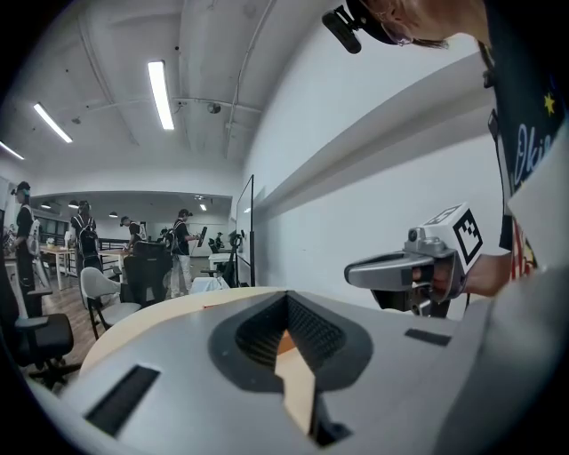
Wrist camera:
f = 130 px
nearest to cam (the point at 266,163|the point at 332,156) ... The point at 332,156.
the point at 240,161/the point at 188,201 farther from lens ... The point at 188,201.
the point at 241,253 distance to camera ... 1.8 m.
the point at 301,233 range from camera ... 1.0 m.
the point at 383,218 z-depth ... 0.5 m.
